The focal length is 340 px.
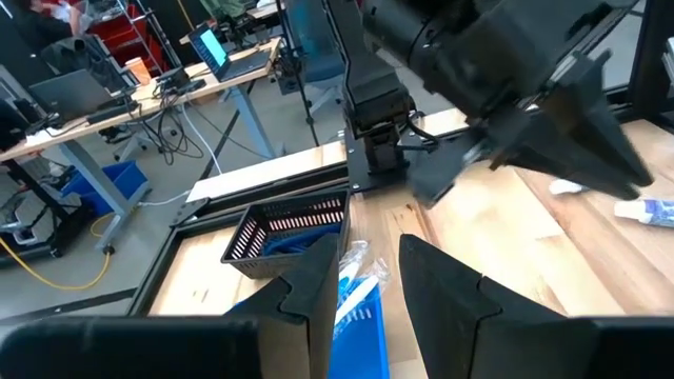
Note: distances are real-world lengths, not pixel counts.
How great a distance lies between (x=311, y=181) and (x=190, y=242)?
8.82 inches

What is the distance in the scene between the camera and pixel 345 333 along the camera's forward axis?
34.6cm

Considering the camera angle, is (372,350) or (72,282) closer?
(372,350)

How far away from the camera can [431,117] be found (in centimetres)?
66.2

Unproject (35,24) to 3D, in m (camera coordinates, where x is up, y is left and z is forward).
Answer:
(1.454, 2.638, 2.929)

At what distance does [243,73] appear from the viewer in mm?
1816

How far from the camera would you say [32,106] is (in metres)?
2.036

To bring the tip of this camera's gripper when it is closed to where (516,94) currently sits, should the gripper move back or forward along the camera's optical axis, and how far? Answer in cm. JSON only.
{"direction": "forward", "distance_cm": 8.7}

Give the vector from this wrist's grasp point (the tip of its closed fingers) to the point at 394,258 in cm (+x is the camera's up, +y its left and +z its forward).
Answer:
(-6.0, -5.6, 30.2)

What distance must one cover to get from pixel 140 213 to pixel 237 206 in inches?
92.42

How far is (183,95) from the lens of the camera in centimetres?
176.2

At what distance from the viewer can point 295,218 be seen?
19.63 inches

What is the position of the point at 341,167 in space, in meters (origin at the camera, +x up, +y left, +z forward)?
(0.042, -0.003, 0.580)

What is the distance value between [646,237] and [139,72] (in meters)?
2.489

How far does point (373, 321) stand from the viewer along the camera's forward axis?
34.5cm

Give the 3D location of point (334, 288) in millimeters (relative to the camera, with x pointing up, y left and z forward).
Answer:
(-27, 2, 94)

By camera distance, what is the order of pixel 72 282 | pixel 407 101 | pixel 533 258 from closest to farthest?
pixel 533 258
pixel 407 101
pixel 72 282

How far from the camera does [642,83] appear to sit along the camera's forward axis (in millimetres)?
461

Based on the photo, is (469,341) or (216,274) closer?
(469,341)

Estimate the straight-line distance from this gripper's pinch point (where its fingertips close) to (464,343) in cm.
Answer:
4.9

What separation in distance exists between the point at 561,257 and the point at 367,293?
0.682 ft

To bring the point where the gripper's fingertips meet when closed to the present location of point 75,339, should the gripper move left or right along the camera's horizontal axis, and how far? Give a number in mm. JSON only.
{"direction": "left", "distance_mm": 38}

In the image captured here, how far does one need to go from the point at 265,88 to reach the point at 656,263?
4.044 m

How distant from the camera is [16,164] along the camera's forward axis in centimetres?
231.8

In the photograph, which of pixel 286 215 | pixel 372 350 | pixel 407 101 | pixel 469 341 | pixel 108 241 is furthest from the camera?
pixel 108 241

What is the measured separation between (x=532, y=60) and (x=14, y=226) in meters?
3.000
